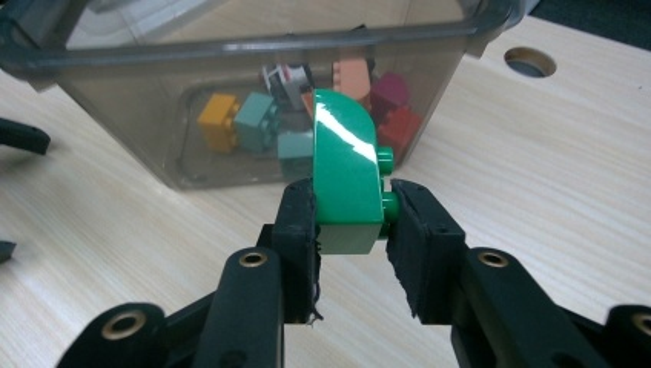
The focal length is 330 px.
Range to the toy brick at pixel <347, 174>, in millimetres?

Looking through the camera, the toy brick at pixel <347, 174> is about 98 mm away.

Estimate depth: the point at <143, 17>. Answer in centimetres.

The point at <143, 17> has a depth from the camera of 25.2 cm.

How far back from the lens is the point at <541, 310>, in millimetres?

Looking through the camera, the point at <541, 310> is about 55 mm away.

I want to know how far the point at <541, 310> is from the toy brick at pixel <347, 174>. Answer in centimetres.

Taking depth into account, the point at <541, 310> and the toy brick at pixel <347, 174> are 5.7 cm apart.

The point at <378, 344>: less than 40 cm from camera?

yes

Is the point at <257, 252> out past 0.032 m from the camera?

yes

